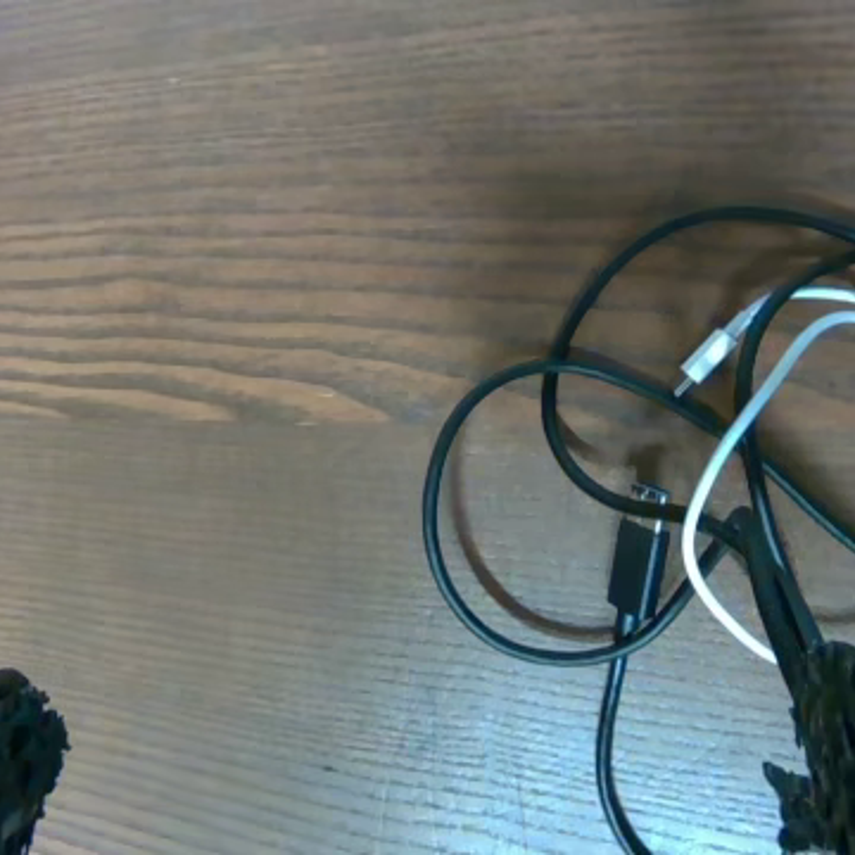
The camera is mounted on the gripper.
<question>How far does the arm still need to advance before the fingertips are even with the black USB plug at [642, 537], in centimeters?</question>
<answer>13.0 cm.</answer>
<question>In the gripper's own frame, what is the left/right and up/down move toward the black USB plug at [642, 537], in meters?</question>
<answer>Right 0.071 m / down 0.063 m.</answer>
